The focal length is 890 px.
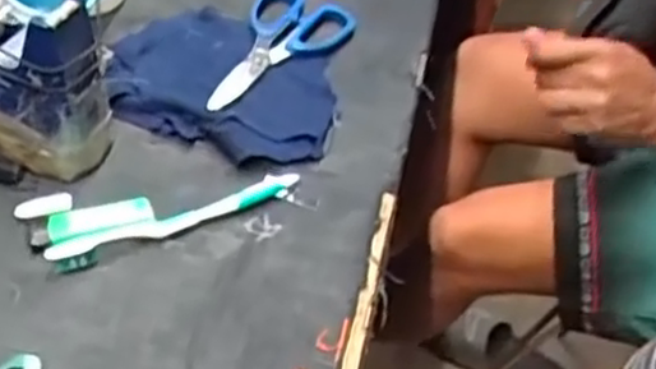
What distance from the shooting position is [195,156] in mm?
619

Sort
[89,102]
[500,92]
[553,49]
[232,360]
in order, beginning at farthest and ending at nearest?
[500,92], [553,49], [89,102], [232,360]

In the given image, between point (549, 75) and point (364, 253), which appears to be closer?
point (364, 253)

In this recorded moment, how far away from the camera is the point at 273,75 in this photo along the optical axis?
26.88 inches

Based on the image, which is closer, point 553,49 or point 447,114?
point 553,49

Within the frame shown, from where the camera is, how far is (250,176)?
24.16 inches

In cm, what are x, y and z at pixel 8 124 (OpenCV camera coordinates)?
(-21.0, -4.0, 56.4)

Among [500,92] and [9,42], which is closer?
[9,42]

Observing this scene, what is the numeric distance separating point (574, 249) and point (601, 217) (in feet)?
0.131

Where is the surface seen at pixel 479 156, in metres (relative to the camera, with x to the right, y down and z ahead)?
(0.192, -0.037, 1.202)

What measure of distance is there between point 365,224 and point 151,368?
0.186m

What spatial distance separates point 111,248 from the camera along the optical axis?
550 millimetres

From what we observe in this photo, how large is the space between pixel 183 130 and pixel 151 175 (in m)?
0.043

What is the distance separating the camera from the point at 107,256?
543 millimetres

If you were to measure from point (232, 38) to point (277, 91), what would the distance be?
0.236ft

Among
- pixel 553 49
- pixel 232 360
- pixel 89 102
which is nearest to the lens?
pixel 232 360

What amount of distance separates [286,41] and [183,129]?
13.0cm

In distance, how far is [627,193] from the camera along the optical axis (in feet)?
3.028

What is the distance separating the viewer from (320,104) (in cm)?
68.0

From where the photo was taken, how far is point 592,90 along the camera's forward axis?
78.3 cm

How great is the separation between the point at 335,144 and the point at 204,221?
12.4cm

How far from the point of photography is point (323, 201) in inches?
24.37

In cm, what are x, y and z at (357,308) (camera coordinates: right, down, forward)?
(1.7, 7.7, 56.2)
